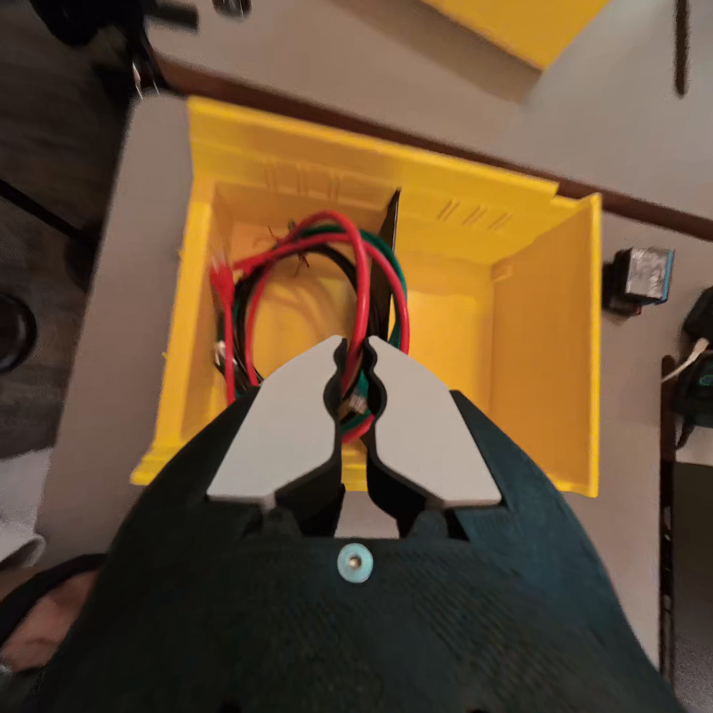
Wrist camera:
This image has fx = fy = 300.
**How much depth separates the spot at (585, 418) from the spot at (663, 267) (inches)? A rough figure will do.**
4

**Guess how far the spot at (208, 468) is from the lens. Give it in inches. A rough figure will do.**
3

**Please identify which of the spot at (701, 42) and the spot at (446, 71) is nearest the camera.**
spot at (446, 71)

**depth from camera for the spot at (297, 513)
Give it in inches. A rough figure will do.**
3

